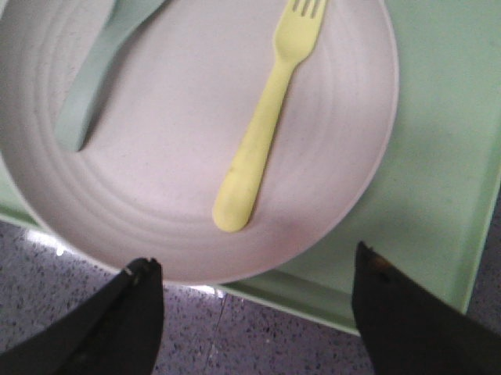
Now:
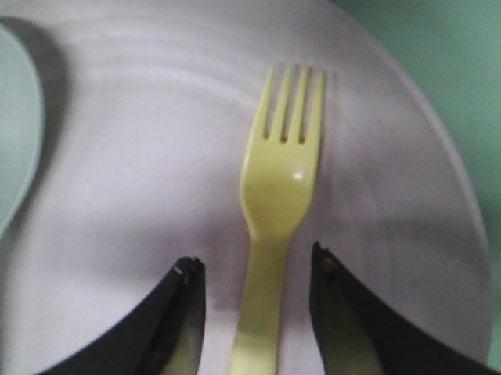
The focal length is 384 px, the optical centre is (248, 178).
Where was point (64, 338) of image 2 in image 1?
[145, 101]
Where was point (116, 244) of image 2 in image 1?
[189, 54]
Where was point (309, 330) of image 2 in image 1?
[289, 130]
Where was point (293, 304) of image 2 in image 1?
[283, 111]
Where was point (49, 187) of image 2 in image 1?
[161, 15]
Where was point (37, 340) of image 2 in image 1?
[128, 99]
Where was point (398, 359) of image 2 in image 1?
on the gripper
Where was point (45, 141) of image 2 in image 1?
out of view
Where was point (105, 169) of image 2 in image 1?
[195, 12]
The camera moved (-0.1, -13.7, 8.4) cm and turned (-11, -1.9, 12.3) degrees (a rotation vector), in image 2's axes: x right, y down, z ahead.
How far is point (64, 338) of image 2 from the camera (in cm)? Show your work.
Same point in image 1: (145, 101)
Lens distortion: small
With the camera's turn undone = (145, 101) rotated by (11, 1.9, -12.3) degrees = (131, 46)
Parallax in y = 46 - 338 = -292 px
Pixels from centre = 46 - 178 = -132 px
Depth = (focal length * move down - pixels from centre * move ahead) / parallax = (384 * (-13.7) - (-132) * 8.4) / (-292) = (-5260.8 - (-1108.8)) / (-292) = -4152 / (-292) = 14.2 cm
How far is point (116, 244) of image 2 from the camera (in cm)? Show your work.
Same point in image 1: (189, 54)
Lens distortion: small
With the camera's turn undone = (189, 54) rotated by (11, 1.9, -12.3) degrees = (162, -16)
Parallax in y = -16 - 244 = -260 px
Pixels from centre = -16 - 178 = -194 px
Depth = (focal length * move down - pixels from centre * move ahead) / parallax = (384 * (-13.7) - (-194) * 8.4) / (-260) = (-5260.8 - (-1629.6)) / (-260) = -3631.2 / (-260) = 14.0 cm
